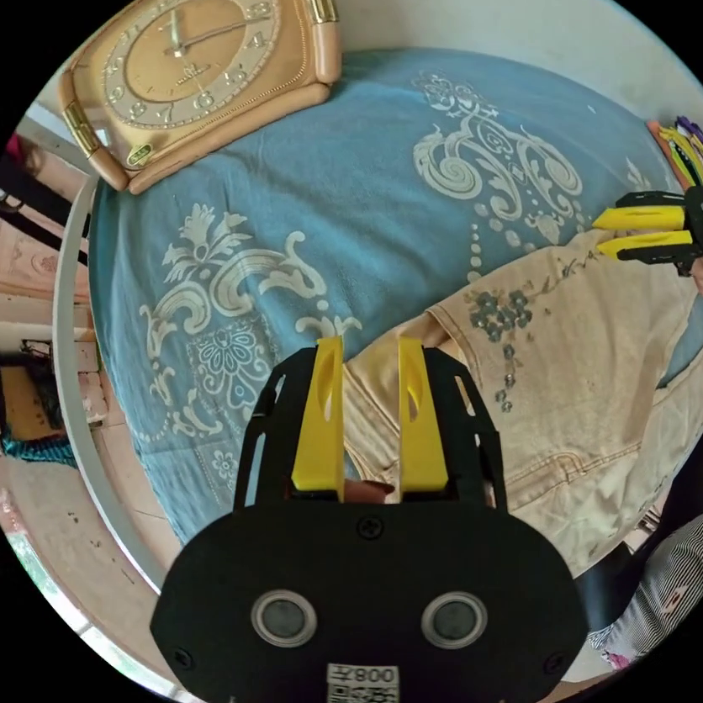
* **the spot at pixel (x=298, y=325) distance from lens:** 223 millimeters.
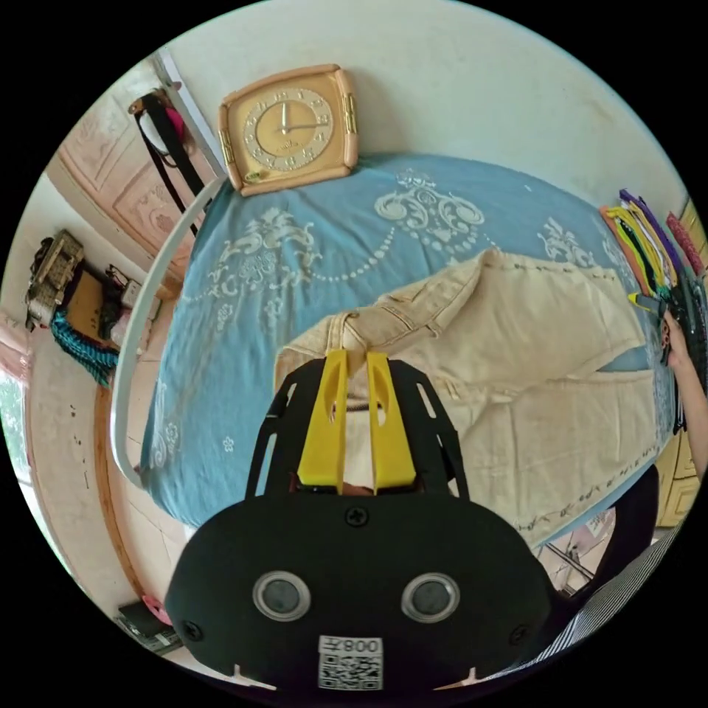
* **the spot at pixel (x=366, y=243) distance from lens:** 365 millimeters.
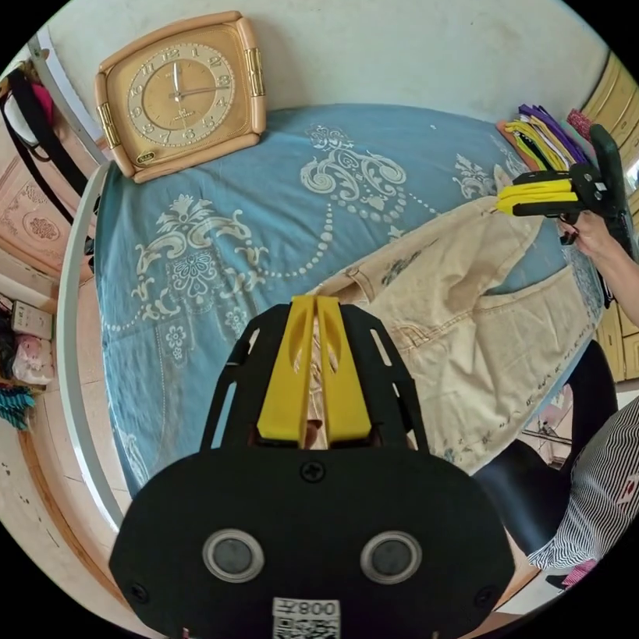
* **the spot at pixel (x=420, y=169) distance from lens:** 445 millimeters.
